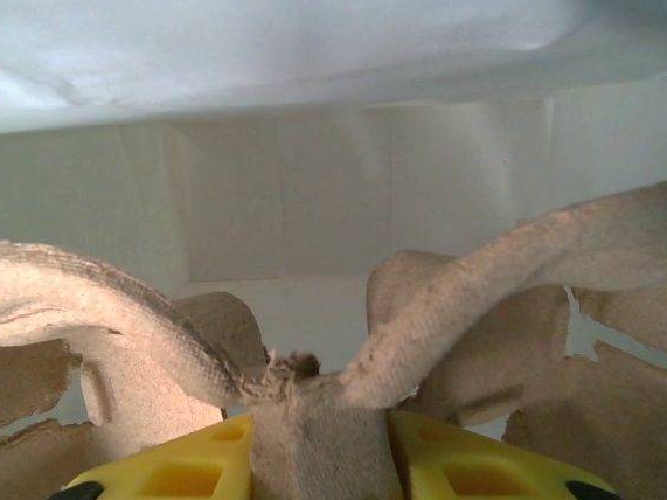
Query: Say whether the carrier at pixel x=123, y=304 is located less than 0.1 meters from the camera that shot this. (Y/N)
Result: Y
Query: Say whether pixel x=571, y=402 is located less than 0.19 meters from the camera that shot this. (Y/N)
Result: Y
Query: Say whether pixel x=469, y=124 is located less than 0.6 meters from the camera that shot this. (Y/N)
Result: Y
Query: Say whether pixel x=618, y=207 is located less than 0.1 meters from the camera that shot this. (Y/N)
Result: Y
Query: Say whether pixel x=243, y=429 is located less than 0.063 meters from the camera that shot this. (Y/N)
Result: N
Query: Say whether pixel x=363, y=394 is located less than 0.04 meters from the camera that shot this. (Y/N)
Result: N
